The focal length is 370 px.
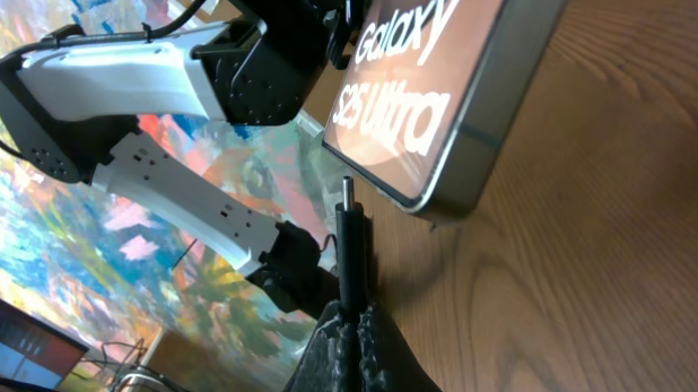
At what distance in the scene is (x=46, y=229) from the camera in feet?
4.040

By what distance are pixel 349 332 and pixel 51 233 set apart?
61.15 inches

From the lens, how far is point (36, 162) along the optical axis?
341 mm

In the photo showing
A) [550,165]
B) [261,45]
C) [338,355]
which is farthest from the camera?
[550,165]

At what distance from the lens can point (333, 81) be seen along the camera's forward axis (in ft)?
2.992

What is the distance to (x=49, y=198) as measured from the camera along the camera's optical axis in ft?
3.789

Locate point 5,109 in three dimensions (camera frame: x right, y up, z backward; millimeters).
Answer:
(-286, 72, -299)

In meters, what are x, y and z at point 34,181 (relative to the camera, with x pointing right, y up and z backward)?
(-0.981, 0.046, -1.121)

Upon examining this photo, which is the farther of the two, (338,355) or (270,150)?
(270,150)

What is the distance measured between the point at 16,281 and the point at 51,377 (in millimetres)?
397

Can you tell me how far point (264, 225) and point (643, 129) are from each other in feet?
1.296

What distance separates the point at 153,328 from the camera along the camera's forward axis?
1.500m

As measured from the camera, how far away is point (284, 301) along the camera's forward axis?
438 mm

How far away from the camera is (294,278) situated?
0.428 m

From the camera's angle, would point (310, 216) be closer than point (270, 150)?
No

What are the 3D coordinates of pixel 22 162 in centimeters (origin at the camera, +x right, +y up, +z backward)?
(-98.6, 10.2, -108.3)

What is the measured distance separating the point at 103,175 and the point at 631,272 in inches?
18.38

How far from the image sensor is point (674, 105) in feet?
1.092

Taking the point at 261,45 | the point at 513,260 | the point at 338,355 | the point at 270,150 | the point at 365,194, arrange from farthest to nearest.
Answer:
the point at 270,150, the point at 365,194, the point at 513,260, the point at 261,45, the point at 338,355

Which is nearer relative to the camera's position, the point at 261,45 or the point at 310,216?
the point at 261,45

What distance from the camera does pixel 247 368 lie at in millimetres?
1630

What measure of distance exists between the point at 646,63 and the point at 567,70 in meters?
0.105

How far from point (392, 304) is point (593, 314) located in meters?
0.239
